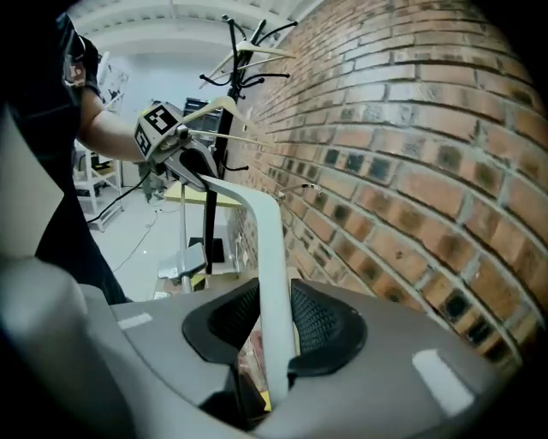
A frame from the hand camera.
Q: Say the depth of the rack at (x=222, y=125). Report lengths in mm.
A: 412 mm
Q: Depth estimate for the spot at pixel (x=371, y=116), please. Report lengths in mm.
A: 209 mm
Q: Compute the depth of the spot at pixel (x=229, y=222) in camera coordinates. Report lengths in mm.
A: 1762 mm
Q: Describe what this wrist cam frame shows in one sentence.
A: A gripper with black fingers holds one end of a pale curved strip that looks like part of a hanger, while a person at left holds another gripper with a black-and-white marker near a black coat stand with hangers, beside a brick wall.
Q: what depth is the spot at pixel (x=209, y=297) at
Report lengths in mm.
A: 69 mm
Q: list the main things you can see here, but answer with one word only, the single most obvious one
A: Bricks
